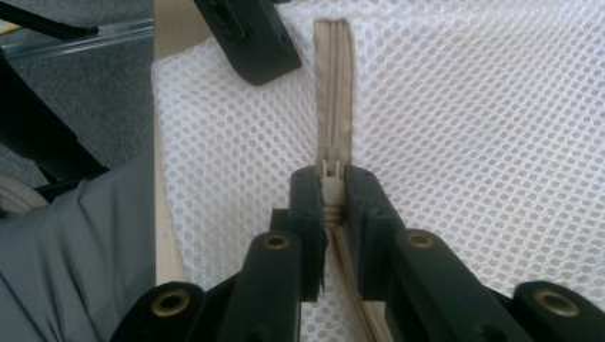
Operator: How far into the scene is the point at 548,255, counting from the camera (inches)? Round it.
Robot: 4 inches
Operator: which of the point at 510,100 and the point at 146,287 does the camera see from farther away
Robot: the point at 146,287
Operator: How much extra depth does the point at 140,36 have over the point at 407,168 (inches)? Round it.
Robot: 37 inches
